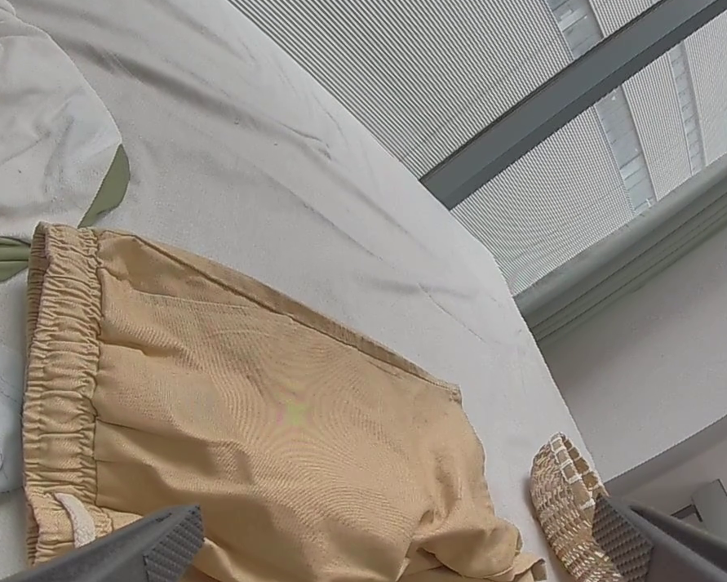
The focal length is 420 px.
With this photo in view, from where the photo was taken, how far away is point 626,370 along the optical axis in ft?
5.78

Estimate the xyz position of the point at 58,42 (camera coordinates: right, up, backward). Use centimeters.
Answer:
(-27.0, 21.7, -29.2)

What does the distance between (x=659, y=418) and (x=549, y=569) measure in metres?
1.60

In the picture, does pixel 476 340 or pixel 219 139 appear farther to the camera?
pixel 476 340

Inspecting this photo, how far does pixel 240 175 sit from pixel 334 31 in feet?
2.85

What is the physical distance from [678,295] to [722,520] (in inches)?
43.61

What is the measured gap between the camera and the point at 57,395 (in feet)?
0.48

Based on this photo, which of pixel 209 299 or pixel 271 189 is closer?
pixel 209 299

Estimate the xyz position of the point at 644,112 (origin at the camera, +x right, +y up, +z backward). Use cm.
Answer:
(103.7, 67.3, -130.9)

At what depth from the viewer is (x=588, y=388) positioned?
1849mm

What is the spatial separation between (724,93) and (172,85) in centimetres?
198.7

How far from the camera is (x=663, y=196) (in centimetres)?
160.1

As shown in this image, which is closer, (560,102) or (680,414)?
(560,102)

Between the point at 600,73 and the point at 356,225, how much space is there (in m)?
1.16

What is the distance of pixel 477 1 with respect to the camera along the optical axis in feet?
3.48

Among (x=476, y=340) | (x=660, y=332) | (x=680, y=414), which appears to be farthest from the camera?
(x=660, y=332)

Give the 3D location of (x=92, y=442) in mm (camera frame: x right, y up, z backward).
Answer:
(-110, -61, -149)

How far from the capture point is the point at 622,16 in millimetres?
1133

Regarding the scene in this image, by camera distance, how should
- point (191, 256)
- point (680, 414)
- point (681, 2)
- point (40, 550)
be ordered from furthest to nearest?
1. point (680, 414)
2. point (681, 2)
3. point (191, 256)
4. point (40, 550)

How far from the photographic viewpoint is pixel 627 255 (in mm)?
1671

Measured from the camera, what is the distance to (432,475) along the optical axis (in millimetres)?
349

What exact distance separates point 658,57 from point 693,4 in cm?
23.2

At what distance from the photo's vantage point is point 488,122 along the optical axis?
138.0 cm
